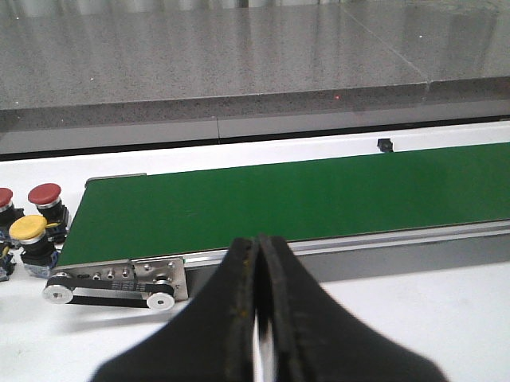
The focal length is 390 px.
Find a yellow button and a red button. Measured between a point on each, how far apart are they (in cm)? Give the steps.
Yellow button: at (30, 226), depth ~ 43.8 cm
Red button: at (46, 192), depth ~ 48.8 cm
Difference in the image plane ~ 3.6 cm
Depth difference = 48.8 - 43.8 = 5.0 cm
Total distance = sqrt(difference in the image plane**2 + depth difference**2) = sqrt(3.6**2 + 5.0**2) = 6.2 cm
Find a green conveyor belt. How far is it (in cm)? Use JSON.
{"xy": [137, 216], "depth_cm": 45.3}
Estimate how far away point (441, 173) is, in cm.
50.1
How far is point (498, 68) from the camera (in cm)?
71.5
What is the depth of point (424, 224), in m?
0.429
